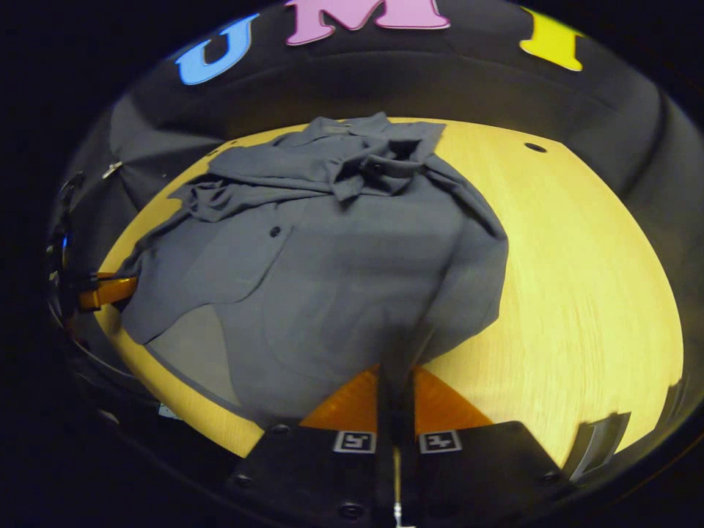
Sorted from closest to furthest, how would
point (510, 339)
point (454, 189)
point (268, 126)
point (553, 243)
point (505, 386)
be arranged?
1. point (505, 386)
2. point (510, 339)
3. point (553, 243)
4. point (454, 189)
5. point (268, 126)

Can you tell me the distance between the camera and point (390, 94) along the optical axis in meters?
0.432

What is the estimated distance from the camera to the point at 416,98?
1.400 ft

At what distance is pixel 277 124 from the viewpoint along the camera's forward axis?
59.5 cm

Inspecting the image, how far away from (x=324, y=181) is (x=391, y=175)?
0.278 feet

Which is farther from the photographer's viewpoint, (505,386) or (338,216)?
(338,216)

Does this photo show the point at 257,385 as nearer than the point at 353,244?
Yes

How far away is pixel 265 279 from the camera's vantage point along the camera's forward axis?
19.7cm

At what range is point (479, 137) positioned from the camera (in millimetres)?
379

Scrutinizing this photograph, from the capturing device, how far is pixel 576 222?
0.595 ft

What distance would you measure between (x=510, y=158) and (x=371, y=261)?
35.4 cm

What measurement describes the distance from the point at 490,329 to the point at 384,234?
124 millimetres

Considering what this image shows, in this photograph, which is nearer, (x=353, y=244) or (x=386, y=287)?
(x=386, y=287)

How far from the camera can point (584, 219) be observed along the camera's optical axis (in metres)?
0.181

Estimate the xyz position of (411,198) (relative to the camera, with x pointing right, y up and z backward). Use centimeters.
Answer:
(6.1, 7.9, -23.2)

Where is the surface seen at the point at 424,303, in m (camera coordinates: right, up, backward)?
(0.051, -0.033, -0.160)

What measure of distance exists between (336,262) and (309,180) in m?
0.150

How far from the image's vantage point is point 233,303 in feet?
0.608

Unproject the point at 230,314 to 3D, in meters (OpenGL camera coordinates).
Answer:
(-0.106, -0.047, -0.179)

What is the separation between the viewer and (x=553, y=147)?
1.122 feet

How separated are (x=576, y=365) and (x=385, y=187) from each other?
26.2 centimetres

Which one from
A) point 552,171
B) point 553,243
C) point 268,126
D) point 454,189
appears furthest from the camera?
point 268,126

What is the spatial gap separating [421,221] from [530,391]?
183mm
